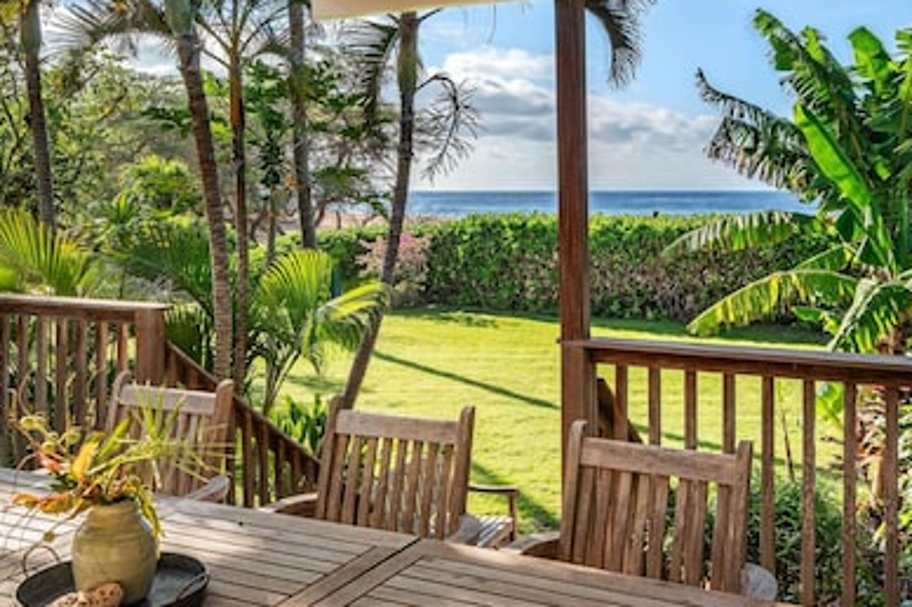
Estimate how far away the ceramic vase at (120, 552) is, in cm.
196.3
